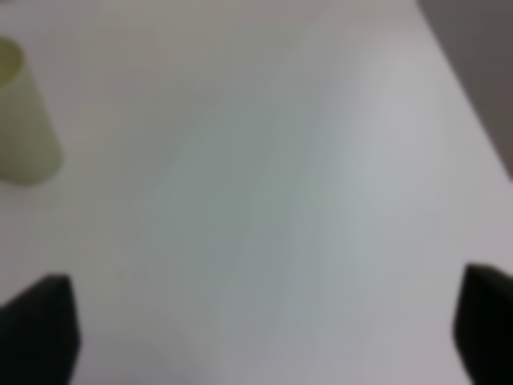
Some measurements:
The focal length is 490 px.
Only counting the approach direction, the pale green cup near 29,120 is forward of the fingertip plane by 0.284 m.
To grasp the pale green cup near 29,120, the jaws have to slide left.
